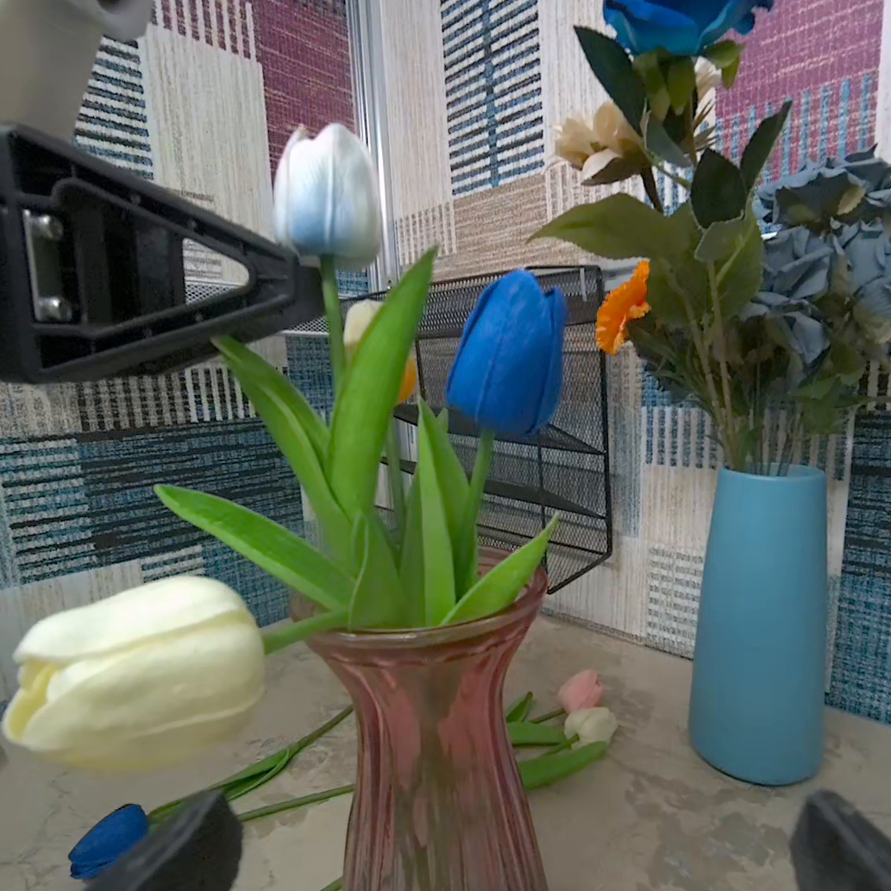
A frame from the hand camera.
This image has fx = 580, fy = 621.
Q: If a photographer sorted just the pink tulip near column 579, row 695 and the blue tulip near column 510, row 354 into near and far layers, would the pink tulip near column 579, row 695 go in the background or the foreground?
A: The background.
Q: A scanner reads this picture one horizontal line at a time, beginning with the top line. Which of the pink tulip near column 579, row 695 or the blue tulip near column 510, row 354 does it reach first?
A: The blue tulip.
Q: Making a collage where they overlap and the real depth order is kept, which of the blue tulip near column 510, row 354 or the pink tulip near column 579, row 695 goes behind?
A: The pink tulip.
